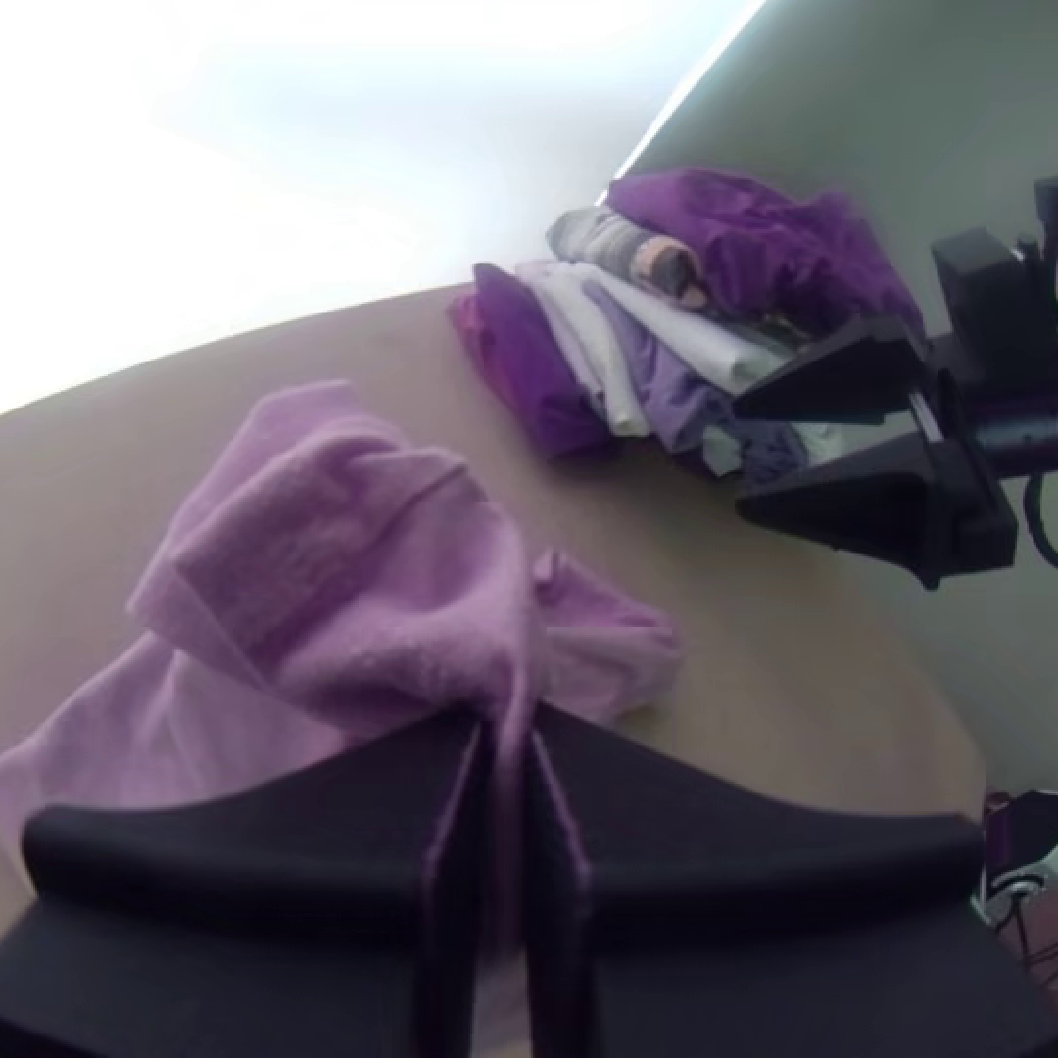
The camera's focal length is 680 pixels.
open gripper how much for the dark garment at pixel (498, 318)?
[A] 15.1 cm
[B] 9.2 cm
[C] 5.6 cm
[C] 5.6 cm
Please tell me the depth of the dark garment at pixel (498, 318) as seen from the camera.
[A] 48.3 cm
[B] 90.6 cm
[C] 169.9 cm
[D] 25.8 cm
[A] 48.3 cm
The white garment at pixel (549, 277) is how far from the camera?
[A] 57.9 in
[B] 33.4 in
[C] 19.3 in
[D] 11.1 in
[C] 19.3 in
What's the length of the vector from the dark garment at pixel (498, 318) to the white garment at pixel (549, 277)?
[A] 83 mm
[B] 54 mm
[B] 54 mm
